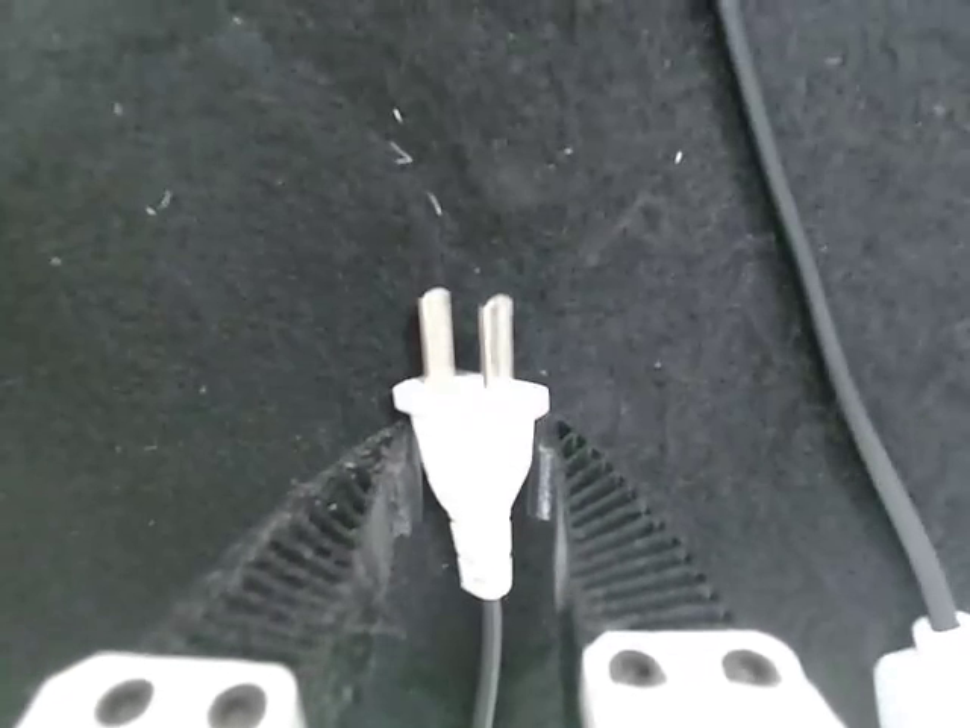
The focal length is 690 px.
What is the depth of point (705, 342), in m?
0.120
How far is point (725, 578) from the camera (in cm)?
13.2
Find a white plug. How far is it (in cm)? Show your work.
Pixel: (467, 408)
Edge pixels: (421, 461), (543, 416)
Size in pixels = √((543 − 421)² + (461 − 416)²) = 130 px
Physical size ≈ 2.2 cm
Distance = focal length × physical size ÷ size in pixels = 690 × 2.2 ÷ 130 = 11.7 cm
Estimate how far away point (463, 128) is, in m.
0.108
